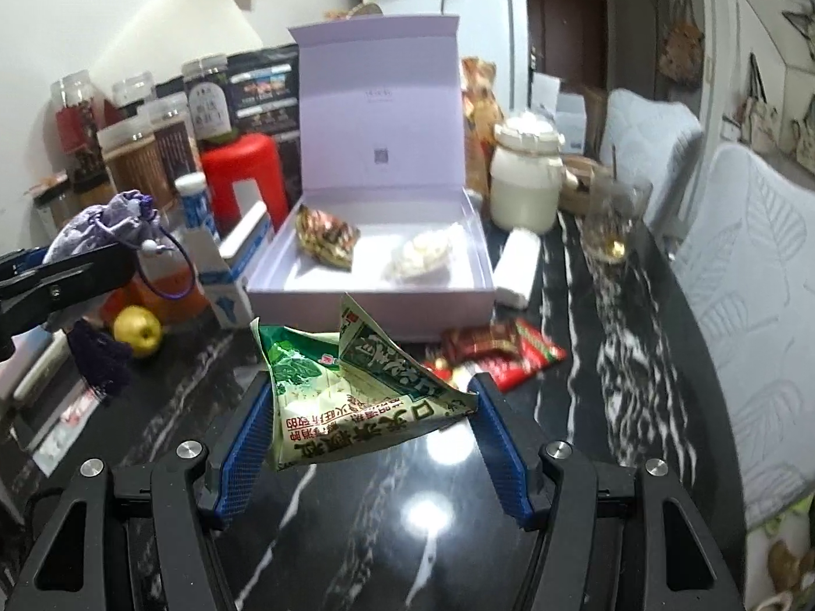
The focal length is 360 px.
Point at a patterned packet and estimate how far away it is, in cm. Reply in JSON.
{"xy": [327, 237], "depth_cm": 41.2}
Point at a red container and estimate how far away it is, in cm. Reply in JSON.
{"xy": [243, 176], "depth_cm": 38.2}
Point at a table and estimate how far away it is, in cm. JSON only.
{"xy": [633, 351], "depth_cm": 28.0}
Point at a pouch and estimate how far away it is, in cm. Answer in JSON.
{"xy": [109, 228], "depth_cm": 11.5}
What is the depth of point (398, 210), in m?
0.488
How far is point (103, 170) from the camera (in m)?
0.338
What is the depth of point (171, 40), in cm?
41.0
